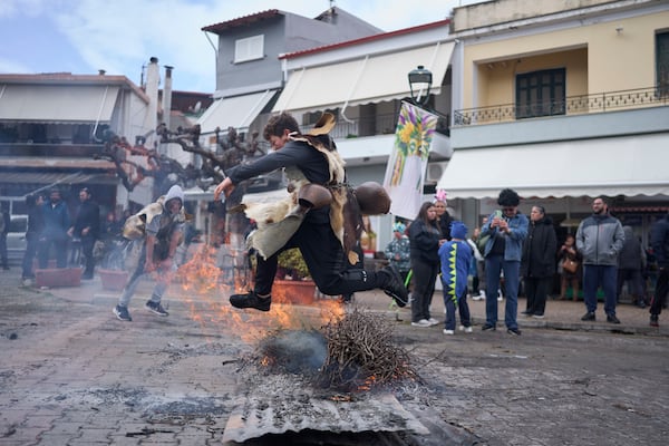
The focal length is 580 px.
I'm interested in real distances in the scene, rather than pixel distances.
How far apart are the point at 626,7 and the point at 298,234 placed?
1516cm

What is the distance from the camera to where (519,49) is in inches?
689

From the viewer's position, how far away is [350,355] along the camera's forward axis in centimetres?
442

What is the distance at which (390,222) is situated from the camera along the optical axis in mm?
19688

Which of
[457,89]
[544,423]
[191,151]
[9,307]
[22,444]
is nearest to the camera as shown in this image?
[22,444]

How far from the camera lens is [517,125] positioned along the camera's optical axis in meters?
16.7

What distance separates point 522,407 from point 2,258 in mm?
15068

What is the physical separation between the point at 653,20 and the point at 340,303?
548 inches

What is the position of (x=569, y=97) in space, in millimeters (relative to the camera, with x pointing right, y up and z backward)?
(6667, 3563, -16562)

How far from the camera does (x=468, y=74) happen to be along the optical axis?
722 inches

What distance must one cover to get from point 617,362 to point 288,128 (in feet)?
15.0

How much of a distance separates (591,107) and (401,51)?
6.46 meters

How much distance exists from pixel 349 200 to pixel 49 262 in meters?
11.7

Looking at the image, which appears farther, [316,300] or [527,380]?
[316,300]

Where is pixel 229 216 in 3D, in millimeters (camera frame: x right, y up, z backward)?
(-4080, 237, -22578)

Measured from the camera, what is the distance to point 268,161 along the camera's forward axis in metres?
4.05

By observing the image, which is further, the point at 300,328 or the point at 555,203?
the point at 555,203

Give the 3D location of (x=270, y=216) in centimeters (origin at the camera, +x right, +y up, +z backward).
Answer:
(-46, 4, -415)

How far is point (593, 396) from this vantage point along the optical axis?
4754 mm

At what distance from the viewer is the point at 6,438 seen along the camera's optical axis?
10.3ft

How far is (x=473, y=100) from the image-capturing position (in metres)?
18.3

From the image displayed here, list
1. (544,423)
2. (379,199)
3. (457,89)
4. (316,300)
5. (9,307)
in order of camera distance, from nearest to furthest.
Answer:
1. (544,423)
2. (379,199)
3. (9,307)
4. (316,300)
5. (457,89)

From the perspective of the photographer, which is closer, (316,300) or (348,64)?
(316,300)
